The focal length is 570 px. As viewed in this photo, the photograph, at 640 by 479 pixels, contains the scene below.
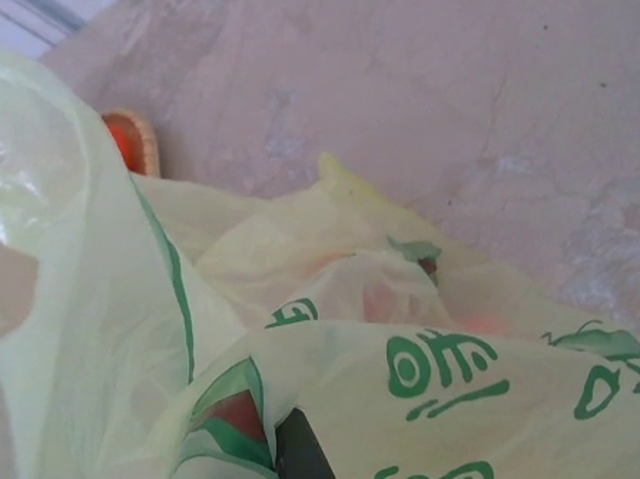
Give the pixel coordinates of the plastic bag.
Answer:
(29, 266)

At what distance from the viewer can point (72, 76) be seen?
21.47 inches

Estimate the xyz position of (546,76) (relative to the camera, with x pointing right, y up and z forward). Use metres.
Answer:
(0.123, 0.089, 0.320)

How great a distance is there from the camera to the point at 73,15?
544 mm

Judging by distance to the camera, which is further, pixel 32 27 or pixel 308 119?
pixel 32 27

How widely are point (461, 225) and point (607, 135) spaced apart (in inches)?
3.30

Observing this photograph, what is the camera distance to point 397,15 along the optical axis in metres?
0.376

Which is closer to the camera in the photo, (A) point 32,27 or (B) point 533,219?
(B) point 533,219

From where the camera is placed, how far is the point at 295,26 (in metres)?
0.417

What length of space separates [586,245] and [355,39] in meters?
0.201

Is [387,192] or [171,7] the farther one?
[171,7]

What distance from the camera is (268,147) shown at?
15.89 inches

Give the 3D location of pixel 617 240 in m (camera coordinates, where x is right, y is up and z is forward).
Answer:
(0.143, -0.001, 0.285)

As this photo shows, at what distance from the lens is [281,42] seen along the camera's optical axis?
420mm

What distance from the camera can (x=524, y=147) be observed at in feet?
1.039

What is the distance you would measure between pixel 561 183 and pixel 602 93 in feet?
0.166

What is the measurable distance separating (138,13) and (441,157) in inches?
13.40

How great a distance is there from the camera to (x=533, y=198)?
308mm
